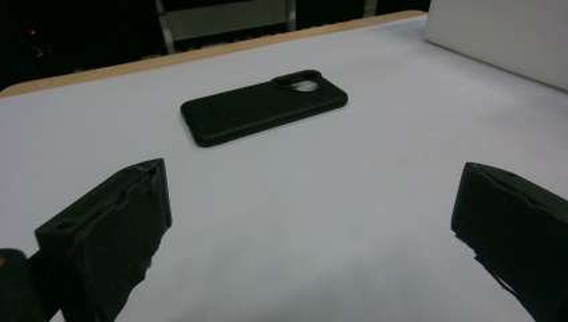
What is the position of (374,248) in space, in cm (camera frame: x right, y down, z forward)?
(5.6, 5.4, 18.0)

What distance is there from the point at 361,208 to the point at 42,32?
6.500 ft

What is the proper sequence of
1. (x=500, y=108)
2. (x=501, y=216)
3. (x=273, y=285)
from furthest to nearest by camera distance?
(x=500, y=108)
(x=273, y=285)
(x=501, y=216)

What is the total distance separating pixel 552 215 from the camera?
0.204ft

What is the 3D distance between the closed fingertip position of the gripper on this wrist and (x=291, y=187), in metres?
0.107

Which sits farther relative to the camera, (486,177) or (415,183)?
(415,183)

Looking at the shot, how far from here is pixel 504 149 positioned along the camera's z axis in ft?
0.824

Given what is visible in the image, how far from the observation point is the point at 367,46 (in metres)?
0.444

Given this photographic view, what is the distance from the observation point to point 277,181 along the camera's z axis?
0.225 m

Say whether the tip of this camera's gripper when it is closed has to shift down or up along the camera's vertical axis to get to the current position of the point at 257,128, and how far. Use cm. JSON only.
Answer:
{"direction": "up", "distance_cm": 3.9}

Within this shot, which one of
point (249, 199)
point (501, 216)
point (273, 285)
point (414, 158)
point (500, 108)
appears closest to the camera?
point (501, 216)

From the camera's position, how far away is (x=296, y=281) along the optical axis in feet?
0.541

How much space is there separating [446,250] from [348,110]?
6.56 inches

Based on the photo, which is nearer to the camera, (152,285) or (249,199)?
(152,285)

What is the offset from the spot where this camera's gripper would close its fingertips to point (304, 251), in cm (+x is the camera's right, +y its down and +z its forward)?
(0.3, 4.8, 6.6)

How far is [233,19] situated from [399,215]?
1759 millimetres

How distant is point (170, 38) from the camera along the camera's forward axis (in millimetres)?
1563

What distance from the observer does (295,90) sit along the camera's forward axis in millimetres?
312

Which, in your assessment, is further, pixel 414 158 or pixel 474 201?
pixel 414 158

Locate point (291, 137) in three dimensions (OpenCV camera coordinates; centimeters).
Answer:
(0.7, -2.2, 26.8)

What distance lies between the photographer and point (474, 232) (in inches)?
3.27

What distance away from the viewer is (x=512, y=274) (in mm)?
73

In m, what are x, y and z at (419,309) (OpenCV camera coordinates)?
(0.072, 0.078, 0.153)

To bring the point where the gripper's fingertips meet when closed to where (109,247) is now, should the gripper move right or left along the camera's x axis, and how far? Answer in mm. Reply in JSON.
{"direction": "left", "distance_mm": 47}

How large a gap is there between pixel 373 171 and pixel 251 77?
208 millimetres

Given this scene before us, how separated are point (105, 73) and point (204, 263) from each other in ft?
1.256
